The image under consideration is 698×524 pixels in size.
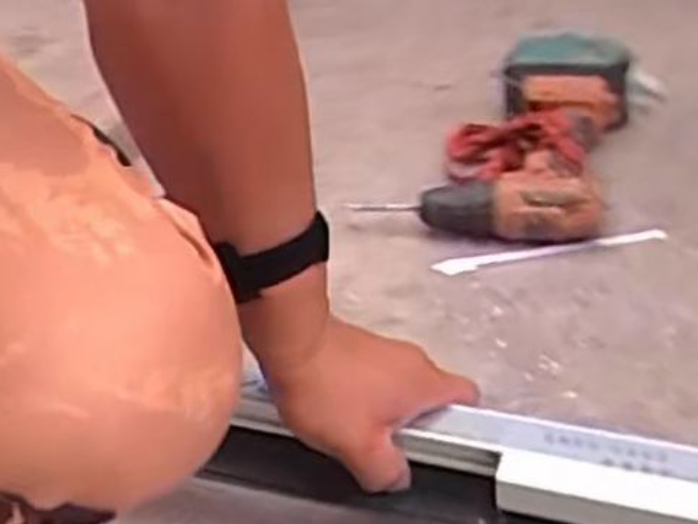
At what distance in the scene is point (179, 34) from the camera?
1.528 feet

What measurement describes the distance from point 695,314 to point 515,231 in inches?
6.51

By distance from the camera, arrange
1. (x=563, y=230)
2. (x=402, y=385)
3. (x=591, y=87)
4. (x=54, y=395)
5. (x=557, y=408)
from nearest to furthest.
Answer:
1. (x=54, y=395)
2. (x=402, y=385)
3. (x=557, y=408)
4. (x=563, y=230)
5. (x=591, y=87)

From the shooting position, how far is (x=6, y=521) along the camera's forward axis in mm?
349

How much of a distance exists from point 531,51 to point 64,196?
0.748m

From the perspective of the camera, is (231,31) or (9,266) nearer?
(9,266)

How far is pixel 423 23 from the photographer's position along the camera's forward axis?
128.0 centimetres

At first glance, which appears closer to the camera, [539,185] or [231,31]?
[231,31]

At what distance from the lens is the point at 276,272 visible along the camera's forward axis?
560 mm

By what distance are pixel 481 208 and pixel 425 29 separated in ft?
1.509

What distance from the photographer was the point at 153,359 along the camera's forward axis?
0.340m

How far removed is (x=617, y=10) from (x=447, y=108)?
0.344 metres

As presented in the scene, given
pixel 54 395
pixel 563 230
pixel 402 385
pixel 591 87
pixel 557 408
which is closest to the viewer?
pixel 54 395

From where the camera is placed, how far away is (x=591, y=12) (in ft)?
4.242

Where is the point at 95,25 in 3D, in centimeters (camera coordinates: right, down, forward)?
(-11.7, -10.9, 49.3)

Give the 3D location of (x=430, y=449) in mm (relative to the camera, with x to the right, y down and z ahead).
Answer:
(47, 108, 603)

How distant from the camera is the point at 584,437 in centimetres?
58.3

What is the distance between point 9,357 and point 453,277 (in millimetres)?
595

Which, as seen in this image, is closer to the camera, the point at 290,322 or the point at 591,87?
the point at 290,322

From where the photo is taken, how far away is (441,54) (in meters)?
1.201

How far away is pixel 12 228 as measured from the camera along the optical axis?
0.336 meters

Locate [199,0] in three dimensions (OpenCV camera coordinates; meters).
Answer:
(-0.065, -0.114, 0.466)
